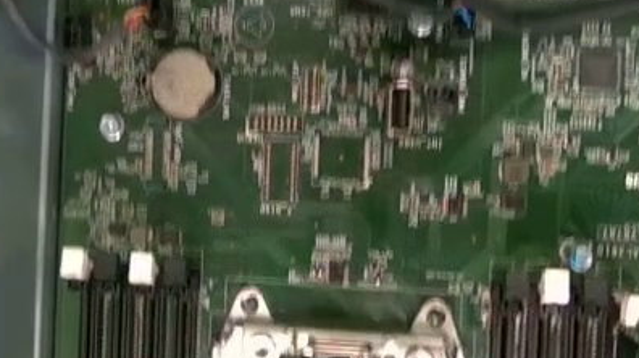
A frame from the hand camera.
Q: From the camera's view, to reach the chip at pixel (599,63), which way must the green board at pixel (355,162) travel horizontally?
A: Right
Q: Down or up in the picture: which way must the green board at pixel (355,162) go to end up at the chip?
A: Up
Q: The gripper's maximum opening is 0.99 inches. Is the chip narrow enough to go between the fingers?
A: Yes
